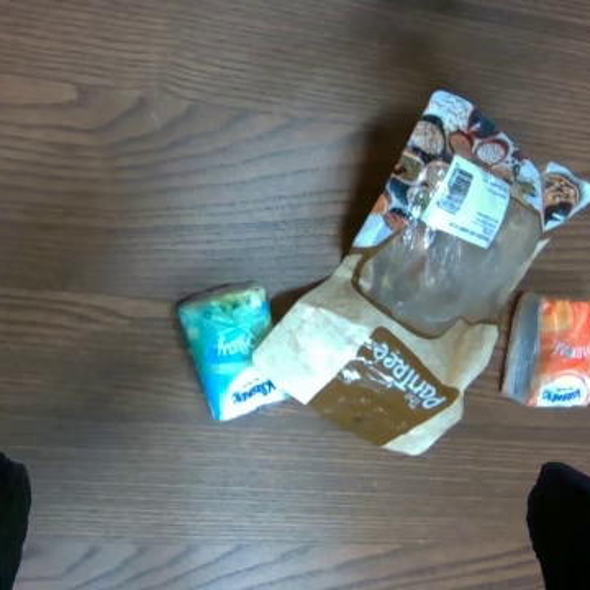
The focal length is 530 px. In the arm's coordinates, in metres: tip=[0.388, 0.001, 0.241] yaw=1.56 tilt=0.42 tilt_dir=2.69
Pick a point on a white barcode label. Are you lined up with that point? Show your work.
White barcode label: pixel (466, 207)
Spot straight below the gripper: (202, 327)
Error right in the picture ≈ 0.142 m
Error up in the picture ≈ 0.069 m
Picture right, in the arm's axes = (cos(yaw), sin(yaw)) = (cos(1.56), sin(1.56)) = (0.011, 1.000)
Picture up, in the arm's axes = (-sin(yaw), cos(yaw)) = (-1.000, 0.011)
Move = error right · picture right + error up · picture up = 0.142 · (0.011, 1.000) + 0.069 · (-1.000, 0.011) = (-0.067, 0.143) m
New position = tip + move = (0.388, 0.001) + (-0.067, 0.143) = (0.321, 0.144) m
Length of the move = √((-0.067)² + 0.143²) = 0.158 m
Lined up (within 0.02 m)? 0.158 ≥ 0.02, so no
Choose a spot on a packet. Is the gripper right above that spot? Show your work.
Packet: pixel (554, 338)
Spot straight below the gripper: (202, 327)
Error right in the picture ≈ 0.230 m
Error up in the picture ≈ -0.012 m
Picture right, in the arm's axes = (cos(yaw), sin(yaw)) = (cos(1.56), sin(1.56)) = (0.011, 1.000)
Picture up, in the arm's axes = (-sin(yaw), cos(yaw)) = (-1.000, 0.011)
Move = error right · picture right + error up · picture up = 0.230 · (0.011, 1.000) + (-0.012) · (-1.000, 0.011) = (0.015, 0.230) m
New position = tip + move = (0.388, 0.001) + (0.015, 0.230) = (0.403, 0.231) m
Length of the move = √(0.015² + 0.230²) = 0.230 m
Lined up (within 0.02 m)? 0.230 ≥ 0.02, so no
